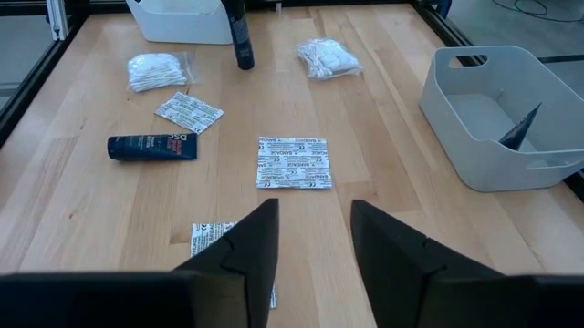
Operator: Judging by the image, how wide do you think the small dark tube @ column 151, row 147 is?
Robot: About 3.2 centimetres.
